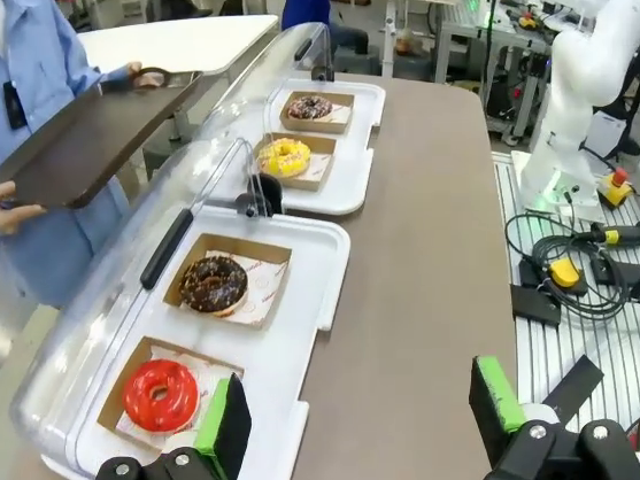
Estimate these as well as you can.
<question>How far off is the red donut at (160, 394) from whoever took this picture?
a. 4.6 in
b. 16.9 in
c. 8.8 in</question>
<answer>b</answer>
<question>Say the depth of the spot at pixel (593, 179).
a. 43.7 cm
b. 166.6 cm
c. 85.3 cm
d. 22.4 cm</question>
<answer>c</answer>
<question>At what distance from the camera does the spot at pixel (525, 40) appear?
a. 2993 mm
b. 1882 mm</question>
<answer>b</answer>
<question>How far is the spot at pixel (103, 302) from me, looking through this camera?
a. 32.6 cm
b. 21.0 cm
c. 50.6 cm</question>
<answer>a</answer>
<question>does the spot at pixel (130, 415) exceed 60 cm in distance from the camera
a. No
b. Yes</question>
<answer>a</answer>
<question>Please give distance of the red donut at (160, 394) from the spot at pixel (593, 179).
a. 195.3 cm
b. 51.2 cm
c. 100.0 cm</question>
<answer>c</answer>
